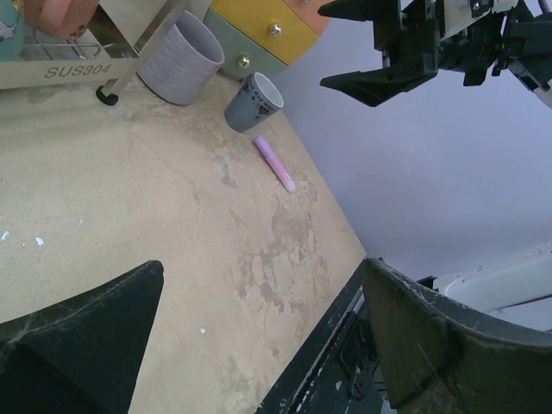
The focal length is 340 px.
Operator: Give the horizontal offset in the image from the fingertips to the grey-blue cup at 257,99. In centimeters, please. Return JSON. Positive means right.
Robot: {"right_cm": -2.5}
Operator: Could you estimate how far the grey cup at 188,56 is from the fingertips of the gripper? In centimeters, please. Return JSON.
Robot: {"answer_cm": 36.6}
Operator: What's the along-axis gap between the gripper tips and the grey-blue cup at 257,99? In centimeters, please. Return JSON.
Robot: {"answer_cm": 40.2}
